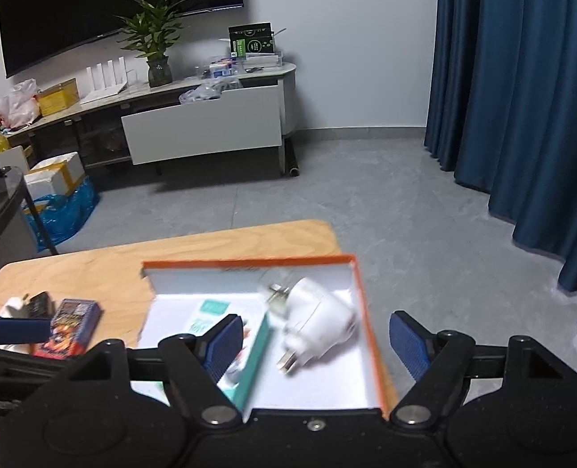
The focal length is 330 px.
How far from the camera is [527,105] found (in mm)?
817

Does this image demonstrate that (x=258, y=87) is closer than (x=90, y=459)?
No

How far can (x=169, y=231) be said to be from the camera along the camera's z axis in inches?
45.24

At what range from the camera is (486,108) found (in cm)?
104.5

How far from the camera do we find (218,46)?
54.06 inches

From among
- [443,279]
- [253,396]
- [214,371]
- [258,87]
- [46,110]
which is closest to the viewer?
[214,371]

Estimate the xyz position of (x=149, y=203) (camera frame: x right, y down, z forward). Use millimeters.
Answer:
(-591, -131, 1322)

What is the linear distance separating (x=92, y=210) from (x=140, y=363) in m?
1.50

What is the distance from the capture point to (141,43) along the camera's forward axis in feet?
3.72

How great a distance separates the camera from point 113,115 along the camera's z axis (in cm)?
124.1

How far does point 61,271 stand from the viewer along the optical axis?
0.41m

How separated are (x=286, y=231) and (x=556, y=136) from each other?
85.5 centimetres

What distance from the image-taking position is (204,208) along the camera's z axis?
1.25 meters

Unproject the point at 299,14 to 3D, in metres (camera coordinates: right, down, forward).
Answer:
(0.028, -1.010, 1.289)

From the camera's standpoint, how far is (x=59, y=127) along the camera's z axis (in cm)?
120.0

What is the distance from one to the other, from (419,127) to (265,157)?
0.85 metres

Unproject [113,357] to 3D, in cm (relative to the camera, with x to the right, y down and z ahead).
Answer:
(-4.8, 3.3, 7.6)

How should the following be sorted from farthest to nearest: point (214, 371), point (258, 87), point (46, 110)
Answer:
point (46, 110)
point (258, 87)
point (214, 371)

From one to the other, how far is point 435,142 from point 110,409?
65.65 inches

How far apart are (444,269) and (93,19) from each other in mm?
1831

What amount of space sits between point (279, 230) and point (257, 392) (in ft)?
0.77

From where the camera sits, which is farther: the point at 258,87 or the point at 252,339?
the point at 258,87

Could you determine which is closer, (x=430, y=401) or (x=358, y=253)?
(x=430, y=401)
